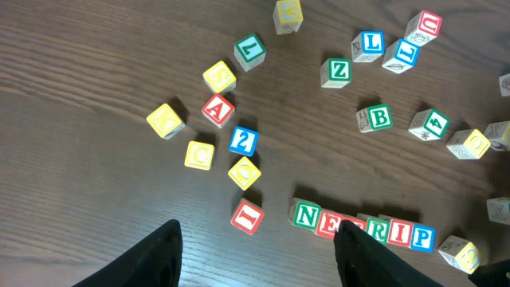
Checking: how far is the yellow-faced block near <245, 174> from my camera right now? Measure in centimetres. No need to be exact. Tell me briefly.
Answer:
It's about 31 centimeters away.
Tell me how to nudge the arm so it's aiming right at the green-framed cube near <249, 48>. Measure in centimetres. No need to be exact. Tell me briefly.
Answer:
Shift 1 centimeter left and 4 centimeters up.
Operator check: the yellowish cube near <165, 122> left or right of TCP? Tell me briefly.
Answer:
Left, I think.
How deep is the red-framed cube near <218, 110> relative to the fingertips, in the gripper's pointing direction? Measure in centimetres. No need to be exact. Tell me briefly.
Answer:
Estimated 22 centimeters.
Tell me whether the yellow-faced block near <245, 174> sits left of the fingers.
Answer:
Yes
The red-framed cube near <218, 110>, left or right of the fingertips, and how much? Measure in centimetres. No need to be exact. Tell me briefly.
Answer:
Probably 5 centimeters left.
